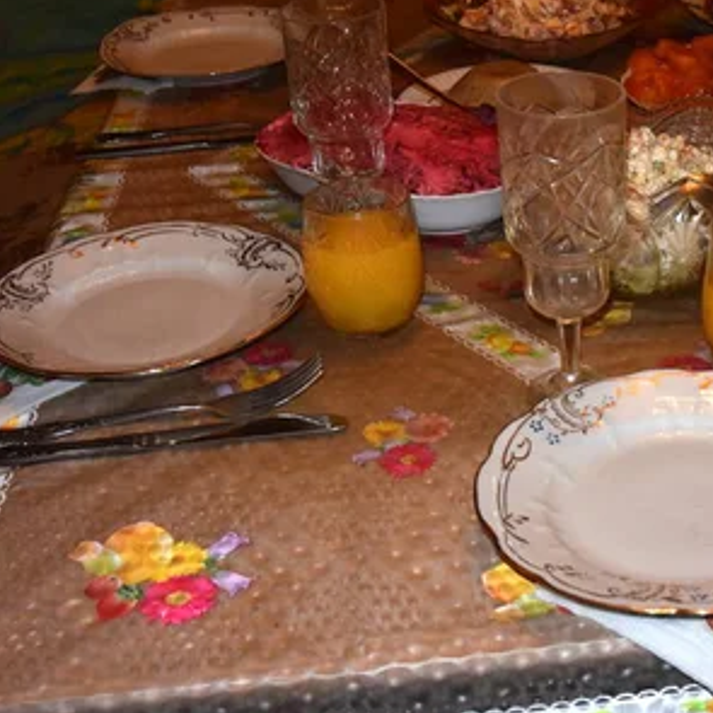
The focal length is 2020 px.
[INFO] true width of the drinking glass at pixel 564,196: 2.7 inches.
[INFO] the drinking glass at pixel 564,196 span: 7.2 inches.
